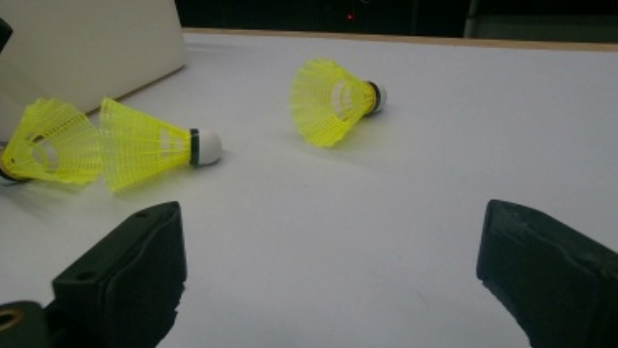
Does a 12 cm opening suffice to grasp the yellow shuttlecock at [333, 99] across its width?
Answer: Yes.
